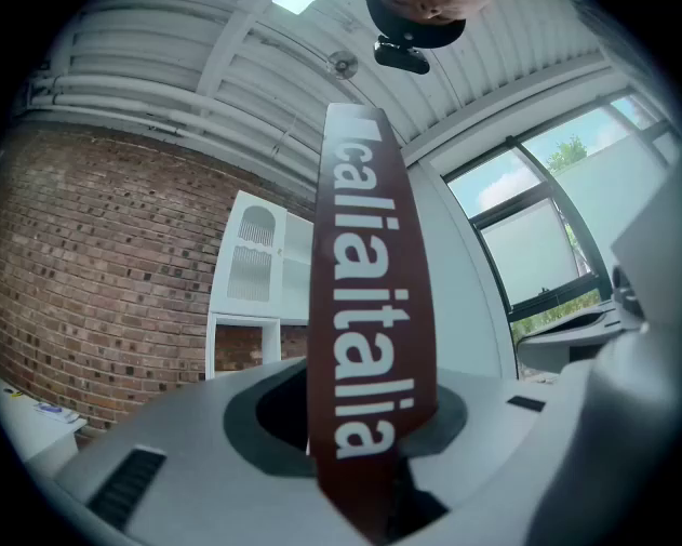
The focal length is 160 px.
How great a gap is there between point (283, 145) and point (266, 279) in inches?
45.89

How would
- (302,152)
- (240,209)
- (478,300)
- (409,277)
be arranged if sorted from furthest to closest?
1. (302,152)
2. (478,300)
3. (240,209)
4. (409,277)

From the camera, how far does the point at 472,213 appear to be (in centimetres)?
121.5

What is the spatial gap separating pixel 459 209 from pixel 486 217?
0.258 m

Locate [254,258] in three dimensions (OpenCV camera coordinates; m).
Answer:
(-0.400, -0.066, 0.702)

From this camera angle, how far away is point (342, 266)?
6.1 cm

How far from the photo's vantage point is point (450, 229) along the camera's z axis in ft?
3.732

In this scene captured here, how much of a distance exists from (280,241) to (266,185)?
0.870 m

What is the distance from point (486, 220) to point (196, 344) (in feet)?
6.957

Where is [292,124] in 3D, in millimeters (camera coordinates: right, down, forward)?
(-388, -1187, 1012)

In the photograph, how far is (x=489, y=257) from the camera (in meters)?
1.079

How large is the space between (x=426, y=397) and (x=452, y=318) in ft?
4.175

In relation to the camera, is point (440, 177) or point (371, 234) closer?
point (371, 234)

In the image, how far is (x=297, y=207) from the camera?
1.486 meters

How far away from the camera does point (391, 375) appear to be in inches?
2.00

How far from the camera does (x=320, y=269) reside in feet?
0.198

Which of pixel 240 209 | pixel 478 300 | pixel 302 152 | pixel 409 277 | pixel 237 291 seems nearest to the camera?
pixel 409 277

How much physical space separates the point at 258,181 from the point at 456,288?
6.072 ft

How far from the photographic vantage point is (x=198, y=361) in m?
0.595

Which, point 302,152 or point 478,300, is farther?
point 302,152

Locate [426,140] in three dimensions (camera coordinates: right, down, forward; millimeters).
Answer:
(831, -1301, 1224)

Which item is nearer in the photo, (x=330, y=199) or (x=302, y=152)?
(x=330, y=199)

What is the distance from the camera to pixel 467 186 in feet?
4.154
